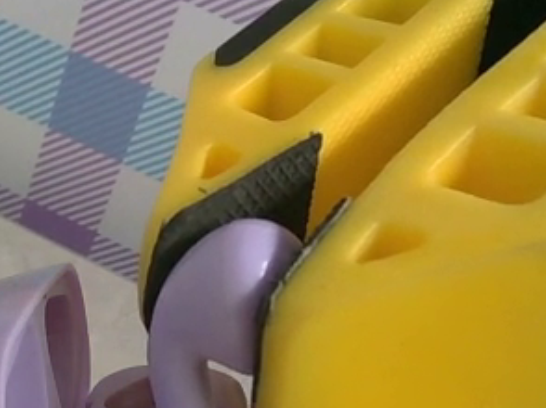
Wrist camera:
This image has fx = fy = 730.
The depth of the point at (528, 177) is 76 mm.
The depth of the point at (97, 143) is 736 mm.
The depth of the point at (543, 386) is 71 mm.
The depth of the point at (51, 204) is 772 mm.
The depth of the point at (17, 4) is 695 mm.
